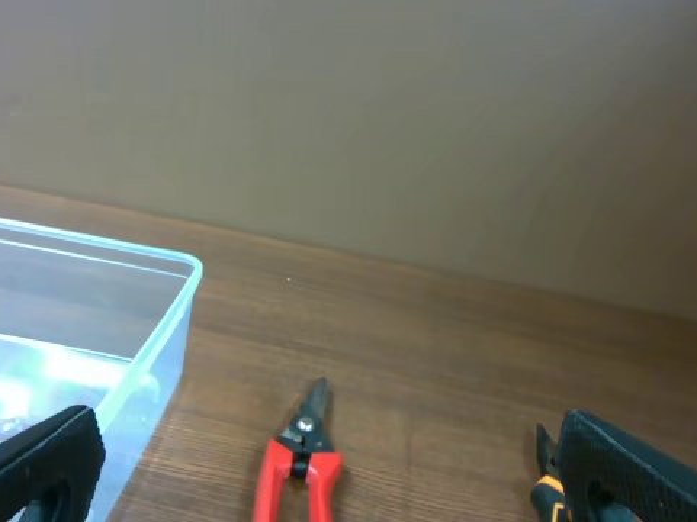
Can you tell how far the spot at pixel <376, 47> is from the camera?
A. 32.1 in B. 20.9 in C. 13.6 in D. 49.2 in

B

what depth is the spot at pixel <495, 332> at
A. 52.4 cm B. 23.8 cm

A

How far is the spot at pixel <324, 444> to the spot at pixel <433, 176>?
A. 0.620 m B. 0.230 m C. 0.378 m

C

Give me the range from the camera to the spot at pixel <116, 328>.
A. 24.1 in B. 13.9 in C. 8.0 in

B

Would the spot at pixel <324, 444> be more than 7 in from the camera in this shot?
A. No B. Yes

B

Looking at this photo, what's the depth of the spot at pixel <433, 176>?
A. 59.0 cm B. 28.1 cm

A

